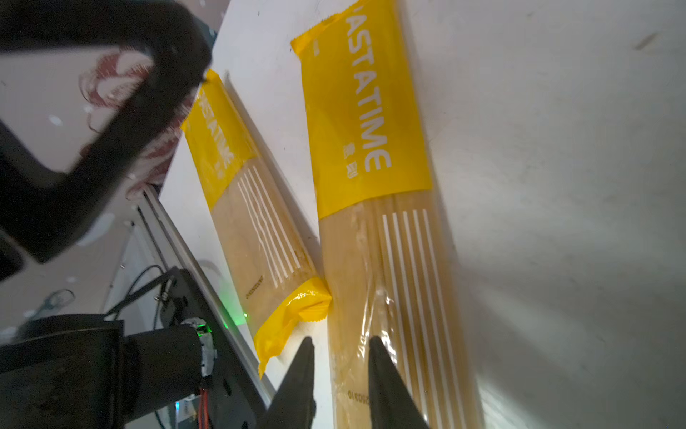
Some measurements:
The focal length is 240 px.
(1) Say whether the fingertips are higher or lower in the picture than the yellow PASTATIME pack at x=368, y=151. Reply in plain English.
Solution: The fingertips are lower in the picture.
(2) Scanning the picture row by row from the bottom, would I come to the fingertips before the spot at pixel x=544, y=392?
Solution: No.
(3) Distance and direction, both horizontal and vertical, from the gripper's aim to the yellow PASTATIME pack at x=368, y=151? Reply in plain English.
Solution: 1.8 cm right and 5.1 cm up.
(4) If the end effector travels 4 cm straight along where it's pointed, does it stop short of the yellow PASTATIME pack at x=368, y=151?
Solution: Yes
